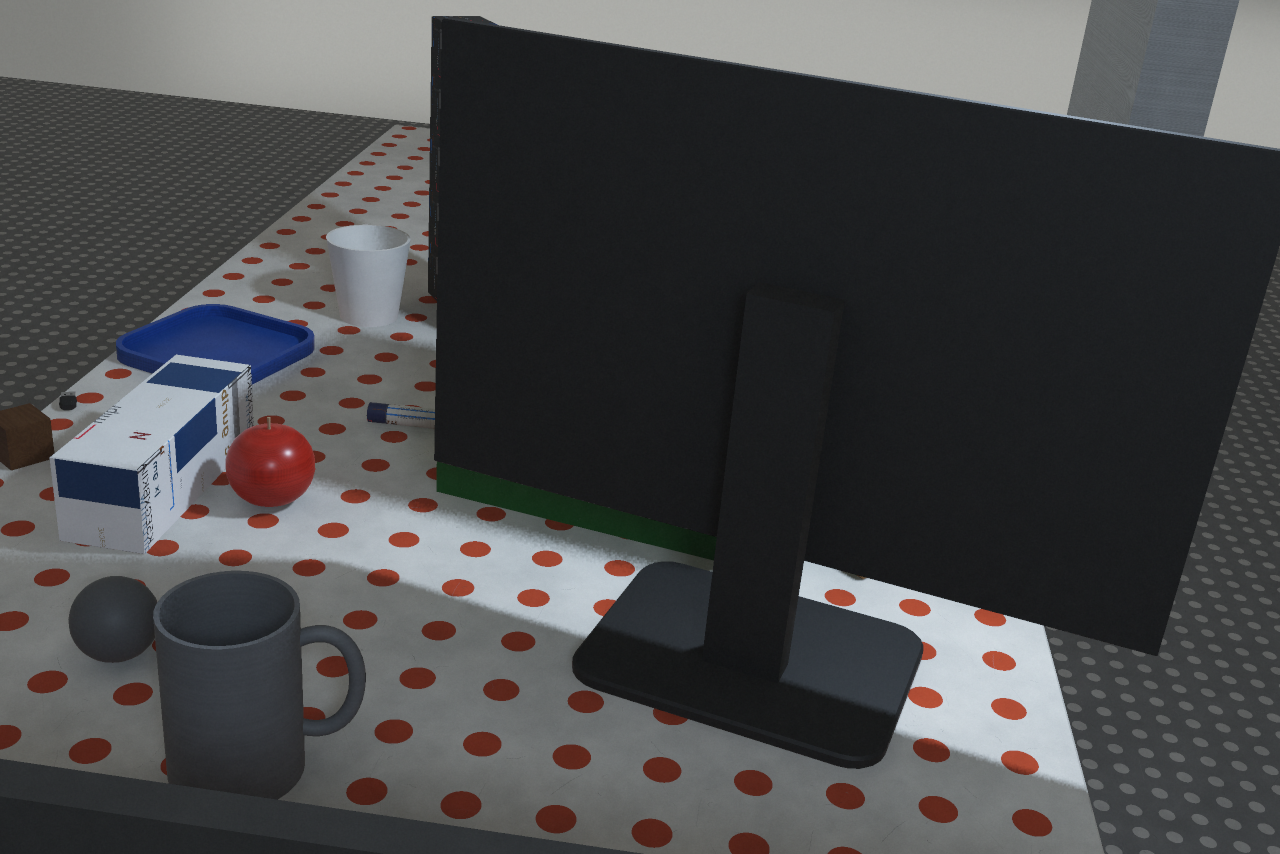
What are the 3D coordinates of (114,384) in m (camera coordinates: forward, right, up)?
(1.283, -0.494, 0.040)

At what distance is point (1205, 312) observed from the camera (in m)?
0.76

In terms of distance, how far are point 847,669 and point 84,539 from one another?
574mm

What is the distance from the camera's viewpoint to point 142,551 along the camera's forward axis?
1.02 meters

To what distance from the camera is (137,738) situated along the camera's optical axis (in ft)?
2.75

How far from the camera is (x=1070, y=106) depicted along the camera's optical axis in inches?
156.01

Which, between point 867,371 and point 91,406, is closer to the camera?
point 867,371

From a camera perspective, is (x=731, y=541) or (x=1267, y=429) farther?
(x=1267, y=429)

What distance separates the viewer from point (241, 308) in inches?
58.13

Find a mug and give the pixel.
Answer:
(241, 687)

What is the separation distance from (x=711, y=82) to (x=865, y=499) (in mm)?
280

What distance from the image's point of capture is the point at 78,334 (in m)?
3.45

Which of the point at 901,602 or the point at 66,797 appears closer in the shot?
the point at 66,797

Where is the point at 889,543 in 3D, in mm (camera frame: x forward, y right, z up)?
(885, 162, -75)

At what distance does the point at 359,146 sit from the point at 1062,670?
3673 millimetres

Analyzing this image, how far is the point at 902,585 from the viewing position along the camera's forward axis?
893 millimetres

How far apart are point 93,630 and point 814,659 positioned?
480 mm

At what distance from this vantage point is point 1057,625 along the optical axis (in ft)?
2.83

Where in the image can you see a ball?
(113, 619)
